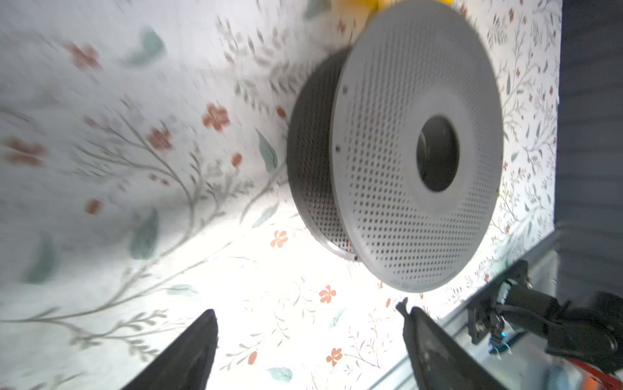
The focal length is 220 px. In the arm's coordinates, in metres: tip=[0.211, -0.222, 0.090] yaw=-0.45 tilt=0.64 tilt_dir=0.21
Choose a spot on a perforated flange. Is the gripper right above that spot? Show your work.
Perforated flange: at (418, 79)
Where the gripper would land: (251, 257)
Error right in the image ≈ 0.096 m
Error up in the image ≈ 0.119 m
Image right, in the arm's axes = (cos(yaw), sin(yaw)) = (cos(-0.45), sin(-0.45)) = (0.900, -0.435)
Image up, in the arm's axes = (-sin(yaw), cos(yaw)) = (0.435, 0.900)
Move = error right × image right + error up × image up = 0.096 × (0.900, -0.435) + 0.119 × (0.435, 0.900) = (0.138, 0.065) m
Target = tip + move = (0.211, -0.222) + (0.138, 0.065) = (0.349, -0.157) m
Distance to move = √(0.138² + 0.065²) = 0.153 m
Lined up (within 0.02 m)? 0.153 ≥ 0.02, so no
